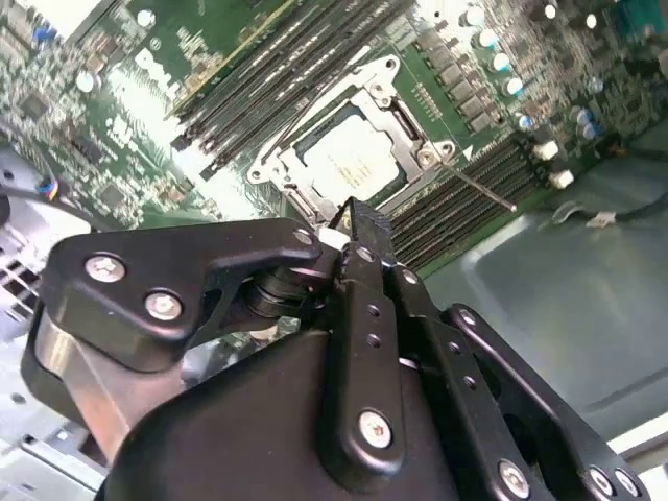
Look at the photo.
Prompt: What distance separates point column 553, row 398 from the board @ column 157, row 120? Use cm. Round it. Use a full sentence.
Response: The distance separating point column 553, row 398 and the board @ column 157, row 120 is roughly 22 centimeters.

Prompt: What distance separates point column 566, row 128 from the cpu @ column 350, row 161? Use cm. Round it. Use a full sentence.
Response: The distance separating point column 566, row 128 and the cpu @ column 350, row 161 is roughly 13 centimeters.

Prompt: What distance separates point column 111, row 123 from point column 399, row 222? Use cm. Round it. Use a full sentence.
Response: The distance separating point column 111, row 123 and point column 399, row 222 is roughly 17 centimeters.

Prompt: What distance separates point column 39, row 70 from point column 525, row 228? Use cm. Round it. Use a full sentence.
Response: The distance separating point column 39, row 70 and point column 525, row 228 is roughly 29 centimeters.

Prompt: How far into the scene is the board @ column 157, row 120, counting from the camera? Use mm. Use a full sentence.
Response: The camera is separated from the board @ column 157, row 120 by 228 millimeters.

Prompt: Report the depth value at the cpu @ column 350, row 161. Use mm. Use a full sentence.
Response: The cpu @ column 350, row 161 appears at a camera distance of 232 millimeters.

